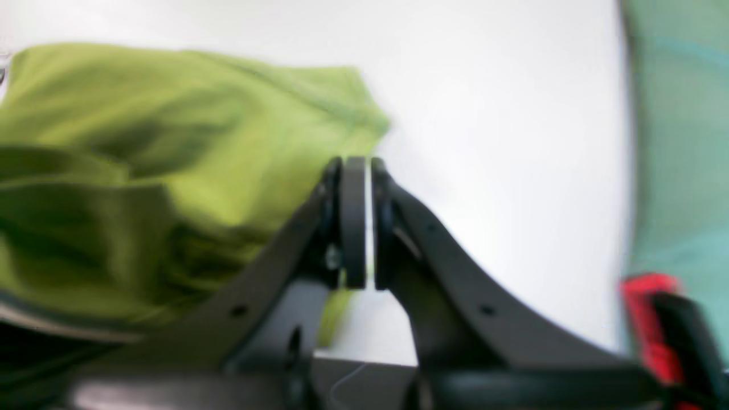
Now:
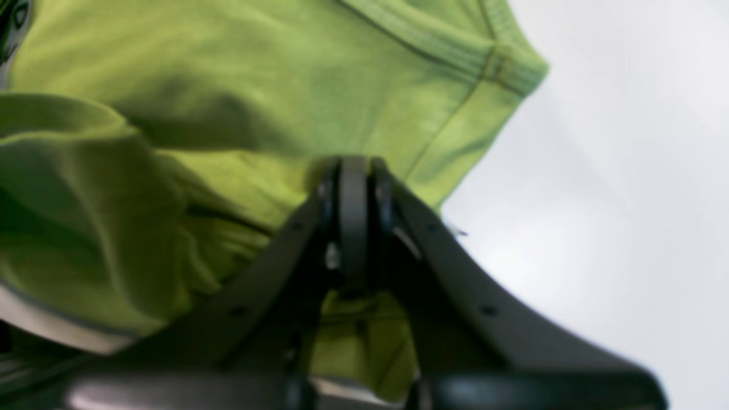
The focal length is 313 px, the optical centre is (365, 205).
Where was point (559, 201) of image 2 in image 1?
[443, 206]
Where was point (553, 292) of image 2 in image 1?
hidden
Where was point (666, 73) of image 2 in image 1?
[508, 123]
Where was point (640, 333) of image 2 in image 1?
hidden
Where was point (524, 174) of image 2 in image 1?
[420, 188]
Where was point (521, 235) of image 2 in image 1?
hidden
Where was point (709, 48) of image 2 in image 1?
[533, 108]
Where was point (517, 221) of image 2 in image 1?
hidden
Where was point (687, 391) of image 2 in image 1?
hidden
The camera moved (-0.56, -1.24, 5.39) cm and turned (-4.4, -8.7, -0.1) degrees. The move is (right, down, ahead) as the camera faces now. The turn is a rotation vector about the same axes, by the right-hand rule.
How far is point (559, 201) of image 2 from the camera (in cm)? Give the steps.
Same point in image 1: (443, 206)
Lens distortion: small
Without the rotation = (443, 206) rotated by (4.4, 8.7, 0.1) degrees = (496, 181)
Parallax in x = 496 - 559 = -63 px
Pixels from centre = 496 - 365 = 131 px
Depth = (focal length * move right - pixels from centre * move ahead) / parallax = (313 * (-0.56) - 131 * 5.39) / (-63) = (-175.28 - 706.09) / (-63) = -881.37 / (-63) = 14.0 cm
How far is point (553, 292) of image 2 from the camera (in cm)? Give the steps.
Same point in image 1: hidden, so can't triangulate
Depth: about 13.5 cm
